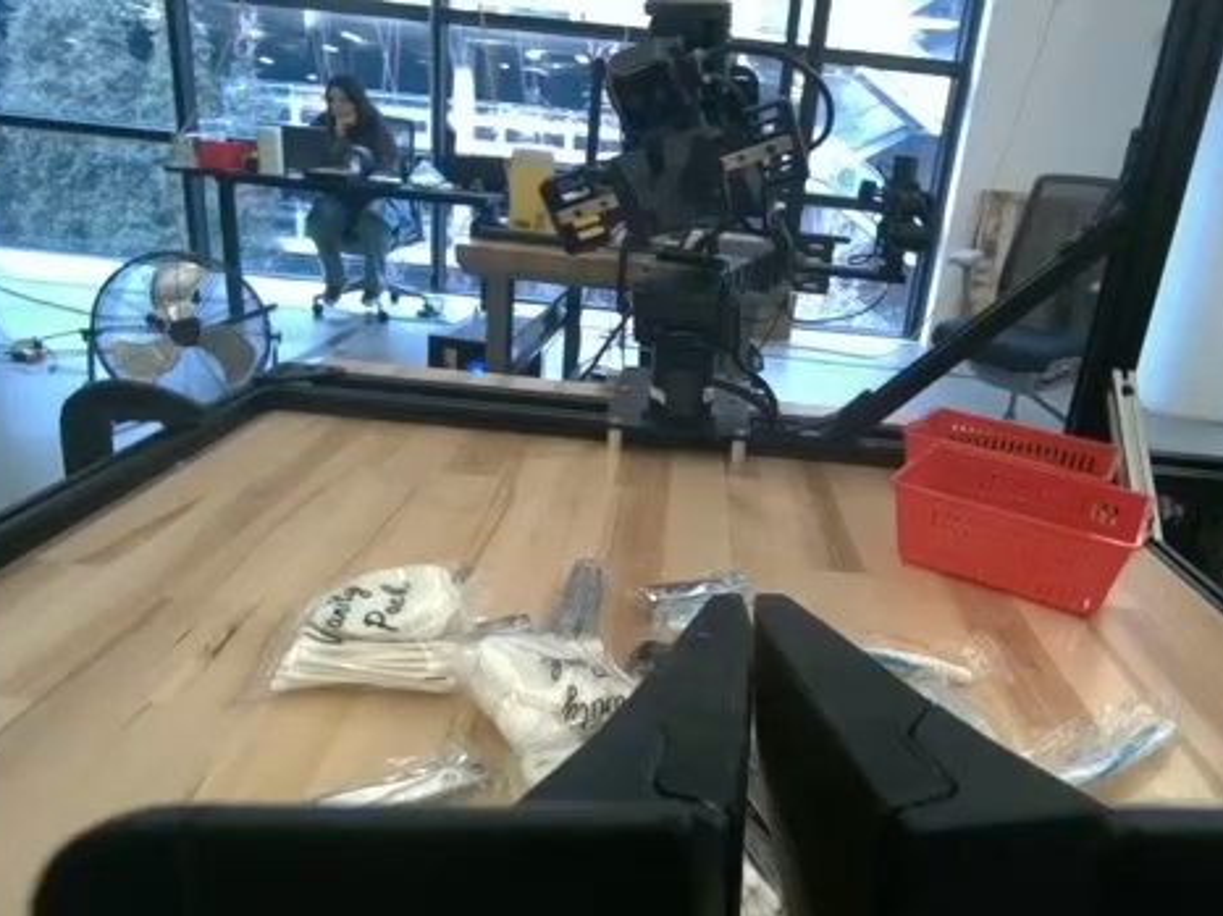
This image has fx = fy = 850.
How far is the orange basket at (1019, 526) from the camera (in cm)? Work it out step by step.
Physical size ~ 15.4 cm
Opposite edges: (900, 471), (1141, 545)
Apparent size = sqrt((1141 - 900)**2 + (545 - 471)**2) = 252 px
Distance = focal length * physical size / apparent size = 850 * 15.4 / 252 = 51.9 cm
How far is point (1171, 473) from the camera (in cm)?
75.3
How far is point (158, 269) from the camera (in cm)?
328.7
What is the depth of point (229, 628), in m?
0.43
